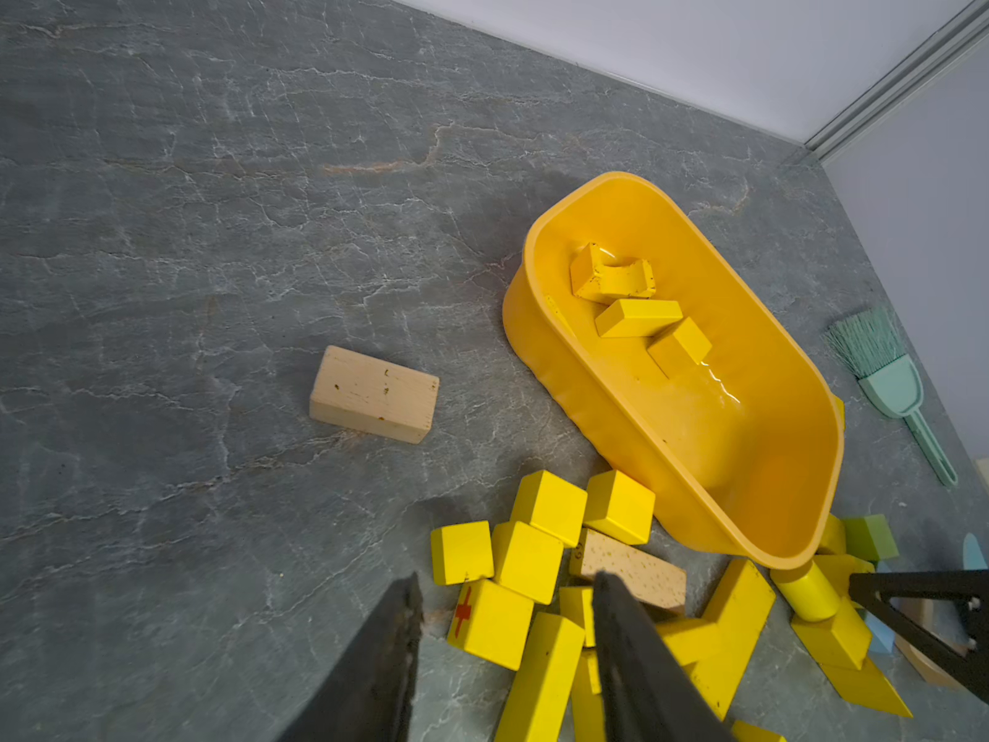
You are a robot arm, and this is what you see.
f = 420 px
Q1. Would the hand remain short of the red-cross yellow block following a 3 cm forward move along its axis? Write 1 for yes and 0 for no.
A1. 1

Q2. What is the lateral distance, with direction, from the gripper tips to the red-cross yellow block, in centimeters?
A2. Left by 0.3 cm

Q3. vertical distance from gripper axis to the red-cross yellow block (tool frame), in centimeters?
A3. Down by 9.9 cm

